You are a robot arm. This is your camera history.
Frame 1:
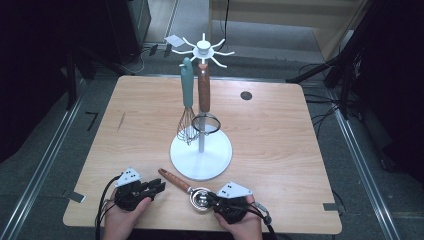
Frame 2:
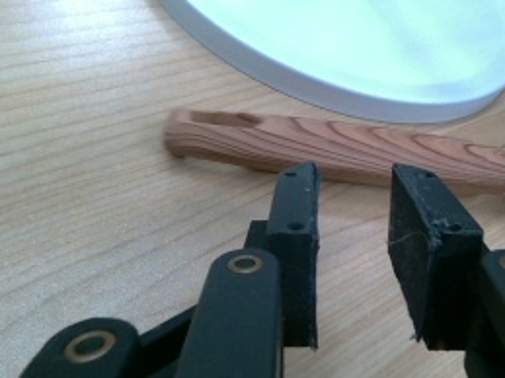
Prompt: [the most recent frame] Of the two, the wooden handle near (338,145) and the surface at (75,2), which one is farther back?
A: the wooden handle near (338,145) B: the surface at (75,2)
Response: B: the surface at (75,2)

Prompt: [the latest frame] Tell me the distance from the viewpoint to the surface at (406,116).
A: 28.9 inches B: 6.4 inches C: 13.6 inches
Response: B: 6.4 inches

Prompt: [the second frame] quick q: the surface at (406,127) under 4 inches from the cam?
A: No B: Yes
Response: A: No

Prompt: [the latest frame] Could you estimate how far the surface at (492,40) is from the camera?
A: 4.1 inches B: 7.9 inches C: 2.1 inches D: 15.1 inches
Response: B: 7.9 inches

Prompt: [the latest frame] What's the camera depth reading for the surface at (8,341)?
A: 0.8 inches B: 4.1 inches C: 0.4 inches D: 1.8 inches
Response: B: 4.1 inches

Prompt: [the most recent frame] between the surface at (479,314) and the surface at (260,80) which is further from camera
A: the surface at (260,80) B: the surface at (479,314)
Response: A: the surface at (260,80)

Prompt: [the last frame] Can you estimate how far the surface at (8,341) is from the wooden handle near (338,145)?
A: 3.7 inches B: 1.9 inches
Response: A: 3.7 inches

